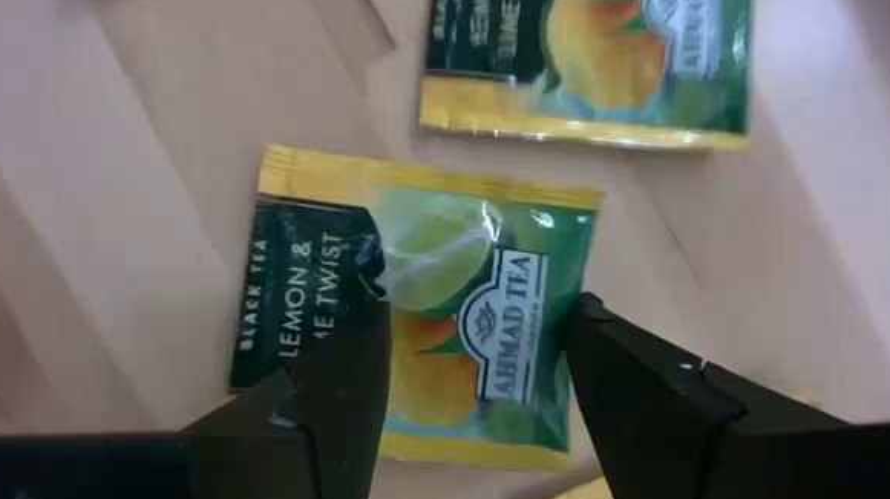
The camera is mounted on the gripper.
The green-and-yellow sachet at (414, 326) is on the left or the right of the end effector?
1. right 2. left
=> 2
